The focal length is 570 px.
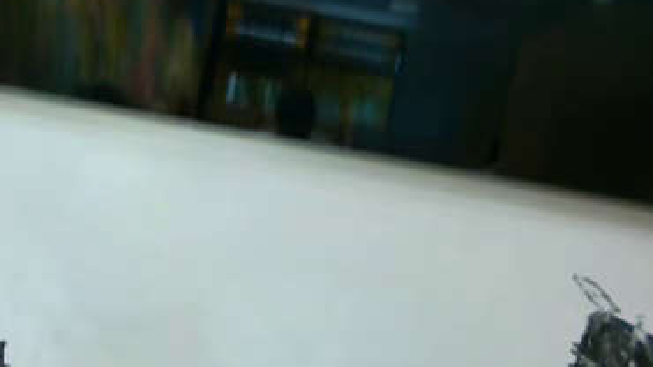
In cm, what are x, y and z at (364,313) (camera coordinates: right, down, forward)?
(4.1, 14.5, 65.1)

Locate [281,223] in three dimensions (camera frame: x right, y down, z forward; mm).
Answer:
(-51, 44, 639)

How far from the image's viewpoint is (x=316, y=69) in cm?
67.0

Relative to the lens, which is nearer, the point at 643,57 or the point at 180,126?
the point at 180,126

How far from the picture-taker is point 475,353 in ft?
2.18

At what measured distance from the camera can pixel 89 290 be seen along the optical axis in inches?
24.63

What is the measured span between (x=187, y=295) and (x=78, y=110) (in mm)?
241

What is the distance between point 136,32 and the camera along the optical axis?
65.1 cm

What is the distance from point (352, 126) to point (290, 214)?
0.13 metres

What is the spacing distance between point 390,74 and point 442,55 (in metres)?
0.07

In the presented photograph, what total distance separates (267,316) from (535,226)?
0.32 meters

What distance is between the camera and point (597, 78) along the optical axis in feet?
2.27

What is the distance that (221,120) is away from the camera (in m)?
0.66

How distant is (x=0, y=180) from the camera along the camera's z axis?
61.2cm

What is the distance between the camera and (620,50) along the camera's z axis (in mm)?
690

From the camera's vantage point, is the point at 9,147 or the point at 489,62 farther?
the point at 489,62

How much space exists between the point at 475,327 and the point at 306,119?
0.996 feet

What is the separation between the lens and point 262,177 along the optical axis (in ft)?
2.08

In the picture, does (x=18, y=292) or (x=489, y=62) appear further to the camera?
(x=489, y=62)

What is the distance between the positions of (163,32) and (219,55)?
0.07 meters

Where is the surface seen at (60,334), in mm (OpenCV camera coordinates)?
(-300, 170, 626)
